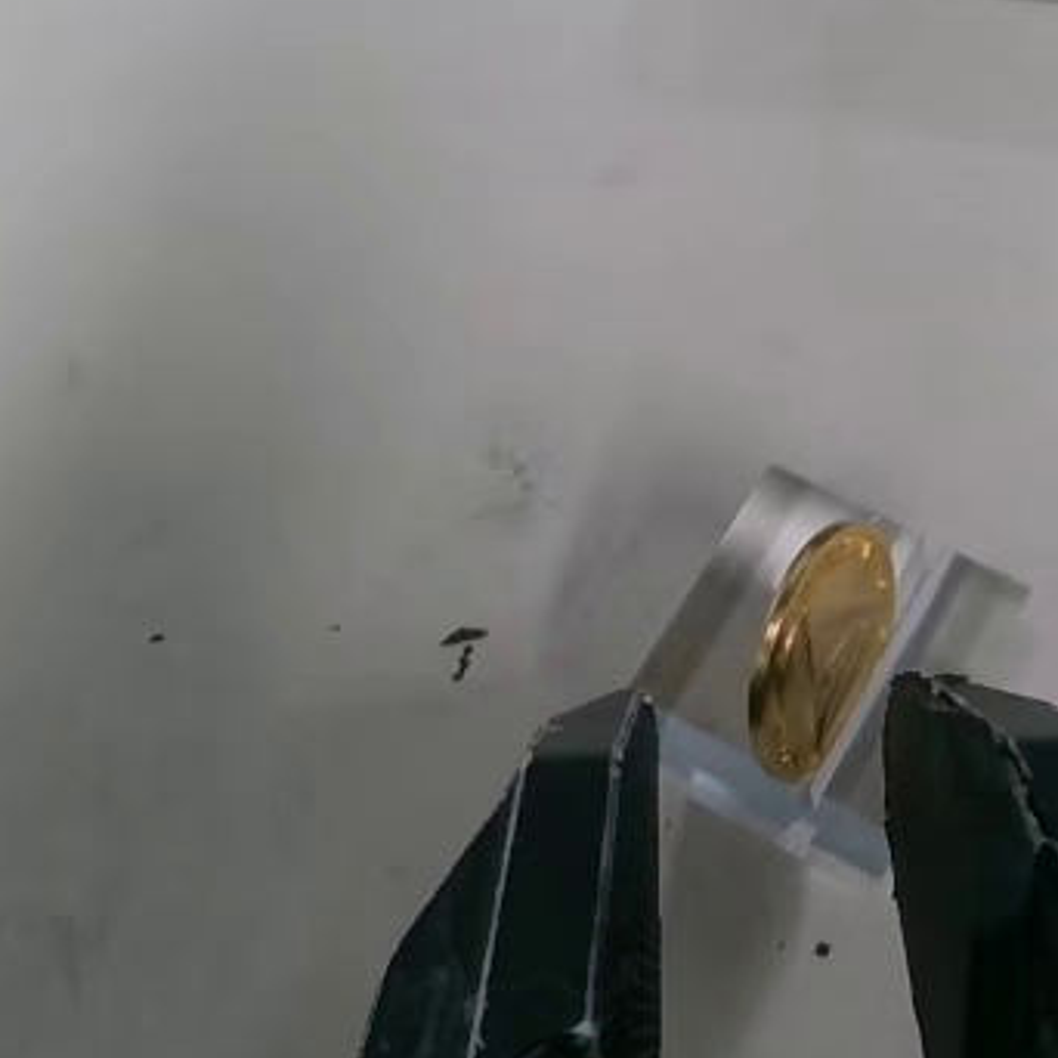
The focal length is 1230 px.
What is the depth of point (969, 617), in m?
0.127
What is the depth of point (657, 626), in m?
0.127
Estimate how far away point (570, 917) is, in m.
0.070
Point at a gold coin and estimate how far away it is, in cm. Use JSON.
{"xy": [830, 620], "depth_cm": 10.9}
